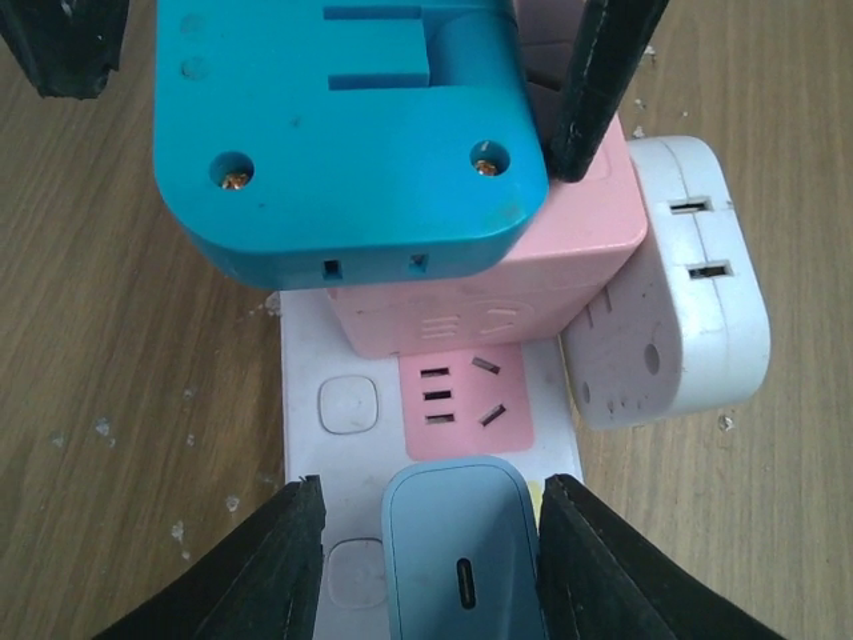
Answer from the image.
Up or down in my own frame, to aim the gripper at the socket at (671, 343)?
Shift up.
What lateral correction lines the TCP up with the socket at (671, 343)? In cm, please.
Best guess: 4.3 cm right.
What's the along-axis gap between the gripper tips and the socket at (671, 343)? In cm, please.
Close to 1.0 cm.
